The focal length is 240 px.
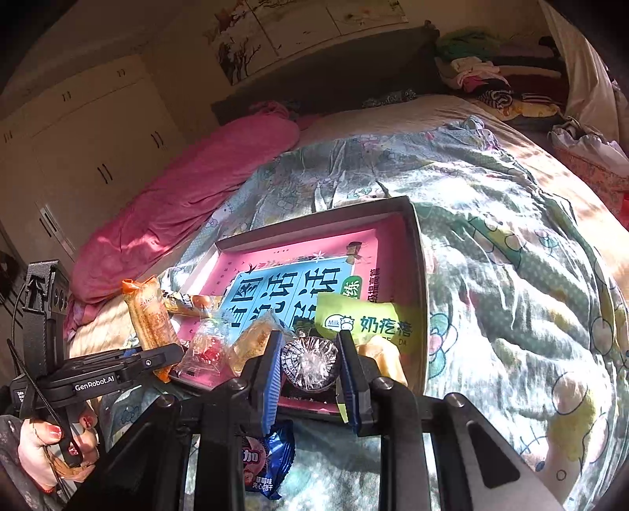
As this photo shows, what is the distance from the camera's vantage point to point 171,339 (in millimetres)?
194

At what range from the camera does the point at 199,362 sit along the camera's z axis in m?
0.196

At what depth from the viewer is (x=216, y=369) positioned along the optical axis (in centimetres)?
19.0

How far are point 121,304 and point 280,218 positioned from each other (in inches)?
19.38

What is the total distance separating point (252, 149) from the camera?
81.1 centimetres

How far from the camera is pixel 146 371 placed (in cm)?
15.8

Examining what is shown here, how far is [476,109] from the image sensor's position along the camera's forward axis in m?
0.581

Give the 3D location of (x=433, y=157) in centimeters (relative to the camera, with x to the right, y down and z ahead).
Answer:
(23.7, -22.9, 38.9)

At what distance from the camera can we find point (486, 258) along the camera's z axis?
170 millimetres

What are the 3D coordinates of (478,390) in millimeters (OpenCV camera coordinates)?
(109, 75, 116)

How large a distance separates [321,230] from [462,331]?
0.210m

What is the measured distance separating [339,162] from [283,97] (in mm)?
1804

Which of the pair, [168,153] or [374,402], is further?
[168,153]

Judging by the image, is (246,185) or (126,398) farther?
(246,185)

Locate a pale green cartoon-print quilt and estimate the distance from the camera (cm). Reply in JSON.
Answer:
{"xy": [491, 244], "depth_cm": 18.0}

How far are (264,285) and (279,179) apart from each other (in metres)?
0.412

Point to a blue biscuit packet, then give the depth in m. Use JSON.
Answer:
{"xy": [267, 460], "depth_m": 0.125}

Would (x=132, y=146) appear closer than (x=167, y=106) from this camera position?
Yes

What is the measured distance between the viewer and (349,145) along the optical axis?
1.634 ft
